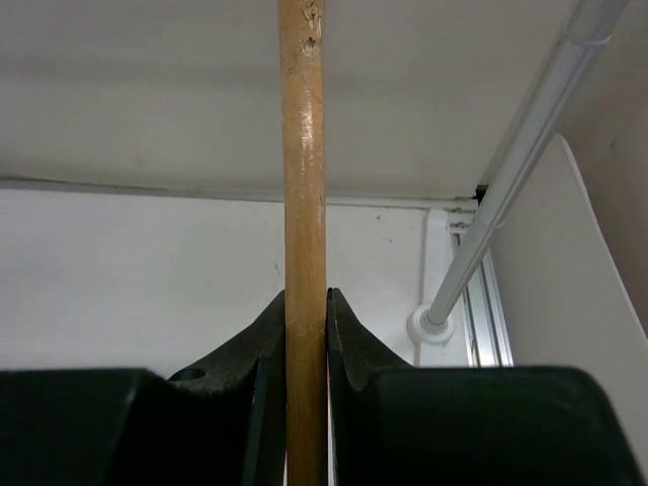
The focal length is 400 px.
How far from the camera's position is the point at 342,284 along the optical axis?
57.1 cm

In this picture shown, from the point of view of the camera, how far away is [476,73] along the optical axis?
1.521 feet

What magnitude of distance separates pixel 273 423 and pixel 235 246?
53.2cm

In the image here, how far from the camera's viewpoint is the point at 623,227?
486mm

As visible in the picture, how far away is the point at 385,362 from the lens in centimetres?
8.0

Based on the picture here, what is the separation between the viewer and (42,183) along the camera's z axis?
65.4 cm

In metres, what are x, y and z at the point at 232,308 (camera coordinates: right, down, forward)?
(-0.128, 0.085, 0.546)

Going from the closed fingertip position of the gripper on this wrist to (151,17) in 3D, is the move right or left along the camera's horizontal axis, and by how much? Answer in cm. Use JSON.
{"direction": "left", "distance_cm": 18.0}

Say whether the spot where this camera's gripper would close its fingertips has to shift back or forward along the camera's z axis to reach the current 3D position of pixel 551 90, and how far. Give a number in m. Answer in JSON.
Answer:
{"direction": "forward", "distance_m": 0.064}

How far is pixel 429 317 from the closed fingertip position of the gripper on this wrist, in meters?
0.374

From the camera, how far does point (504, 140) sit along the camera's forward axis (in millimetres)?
552

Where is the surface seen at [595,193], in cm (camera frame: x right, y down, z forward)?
(37.9, -7.3, 55.6)

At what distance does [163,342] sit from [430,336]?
1.127ft

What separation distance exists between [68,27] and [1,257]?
350mm

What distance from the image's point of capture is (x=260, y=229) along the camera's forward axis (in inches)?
24.37

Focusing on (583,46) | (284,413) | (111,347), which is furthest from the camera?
(111,347)

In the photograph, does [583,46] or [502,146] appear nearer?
[583,46]

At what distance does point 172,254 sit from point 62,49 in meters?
0.285

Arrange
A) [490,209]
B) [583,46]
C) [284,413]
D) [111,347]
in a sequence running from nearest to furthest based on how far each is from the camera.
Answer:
[284,413]
[583,46]
[490,209]
[111,347]

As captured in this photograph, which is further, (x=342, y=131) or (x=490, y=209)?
(x=342, y=131)

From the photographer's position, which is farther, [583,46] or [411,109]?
[411,109]

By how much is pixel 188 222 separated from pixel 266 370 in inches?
23.00

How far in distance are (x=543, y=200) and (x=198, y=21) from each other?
19.39 inches

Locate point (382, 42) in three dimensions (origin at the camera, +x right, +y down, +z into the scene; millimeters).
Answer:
(61, -222, 434)

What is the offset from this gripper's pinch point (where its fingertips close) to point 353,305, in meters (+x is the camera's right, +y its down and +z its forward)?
(0.044, 0.063, 0.405)

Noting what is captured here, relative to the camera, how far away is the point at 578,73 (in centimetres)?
20.3

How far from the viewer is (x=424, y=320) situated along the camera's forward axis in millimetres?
508
